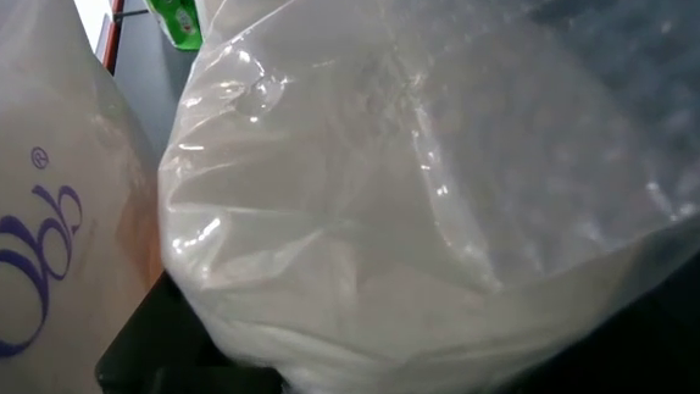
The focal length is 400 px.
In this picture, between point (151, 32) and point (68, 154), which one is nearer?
point (68, 154)

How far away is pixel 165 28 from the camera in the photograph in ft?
1.190

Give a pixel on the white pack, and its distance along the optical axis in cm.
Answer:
[20,221], 10.2 cm

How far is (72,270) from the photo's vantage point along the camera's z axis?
11.9cm

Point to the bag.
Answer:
(435,197)

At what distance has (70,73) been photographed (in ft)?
0.424

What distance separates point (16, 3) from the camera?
111mm

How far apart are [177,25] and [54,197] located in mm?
298

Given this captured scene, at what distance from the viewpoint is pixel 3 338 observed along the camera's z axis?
94 mm

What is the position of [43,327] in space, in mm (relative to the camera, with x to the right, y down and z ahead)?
(-84, 36, 106)

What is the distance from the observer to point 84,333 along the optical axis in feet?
0.395

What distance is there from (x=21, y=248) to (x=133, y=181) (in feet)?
0.193

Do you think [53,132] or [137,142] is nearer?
[53,132]

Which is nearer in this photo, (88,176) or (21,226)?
(21,226)

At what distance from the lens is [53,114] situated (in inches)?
4.65

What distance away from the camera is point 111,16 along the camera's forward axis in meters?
0.407

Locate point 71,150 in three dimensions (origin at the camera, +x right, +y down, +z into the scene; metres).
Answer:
(-0.089, -0.015, 0.124)
